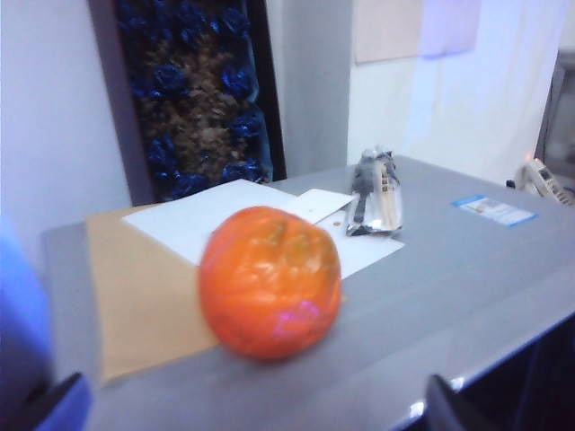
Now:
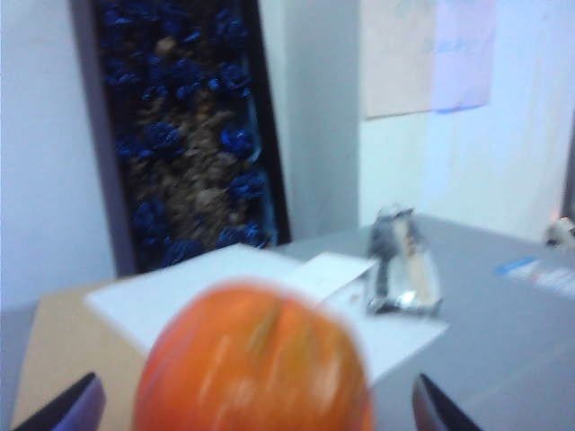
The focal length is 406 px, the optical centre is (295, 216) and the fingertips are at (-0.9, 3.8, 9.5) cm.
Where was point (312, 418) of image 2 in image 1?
[305, 282]
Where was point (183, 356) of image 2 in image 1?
[229, 251]
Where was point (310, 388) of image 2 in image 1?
[304, 266]
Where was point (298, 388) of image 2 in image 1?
[297, 266]
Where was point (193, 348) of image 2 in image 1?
[235, 248]
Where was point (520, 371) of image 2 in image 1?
[449, 275]
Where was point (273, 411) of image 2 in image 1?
[282, 279]
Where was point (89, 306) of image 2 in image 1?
[127, 225]
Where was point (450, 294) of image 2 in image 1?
[411, 222]
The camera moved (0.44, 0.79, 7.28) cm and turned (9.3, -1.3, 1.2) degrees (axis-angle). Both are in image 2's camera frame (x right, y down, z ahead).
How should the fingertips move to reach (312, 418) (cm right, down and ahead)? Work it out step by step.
Same point in image 1: (305, 282)
Lens distortion: small
With the camera's turn undone = (305, 282) rotated by (-9.3, 1.3, -1.2) degrees = (317, 352)
Disparity in y = 352 − 418 = -66 px
Pixels from centre = 352 − 216 = 136 px
Depth = (focal length × move down − pixels from centre × move ahead) ÷ disparity = (406 × 0.79 − 136 × 7.28) ÷ (-66) = (320.74 − 990.08) ÷ (-66) = -669.34 ÷ (-66) = 10.1 cm
Right of the camera = (x − centre x) × depth ÷ focal length = (312 − 295) × 10.1 ÷ 406 = 0.4 cm
Down from the camera = (y − centre y) × depth ÷ focal length = (418 − 216) × 10.1 ÷ 406 = 5.0 cm
Offset = (right, down, depth) − fingertips = (0.4, 5.0, 10.1) − (-0.9, 3.8, 9.5) = (1.3, 1.2, 0.6) cm
Between the fingers? maybe
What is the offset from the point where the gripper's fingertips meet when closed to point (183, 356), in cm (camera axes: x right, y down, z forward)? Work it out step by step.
Same point in image 1: (229, 251)
Lens distortion: small
With the camera's turn undone = (229, 251) rotated by (-9.3, 1.3, -1.2) degrees = (238, 320)
Disparity in x = 238 − 183 = 55 px
Pixels from centre = 238 − 295 = -57 px
Depth = (focal length × move right − pixels from centre × move ahead) ÷ disparity = (406 × 0.44 − (-57) × 7.28) ÷ 55 = (178.64 − (-414.96)) ÷ 55 = 593.6 ÷ 55 = 10.8 cm
Right of the camera = (x − centre x) × depth ÷ focal length = (183 − 295) × 10.8 ÷ 406 = -3.0 cm
Down from the camera = (y − centre y) × depth ÷ focal length = (356 − 216) × 10.8 ÷ 406 = 3.7 cm
Offset = (right, down, depth) − fingertips = (-3.0, 3.7, 10.8) − (-0.9, 3.8, 9.5) = (-2.1, -0.1, 1.3) cm
Between the fingers? maybe
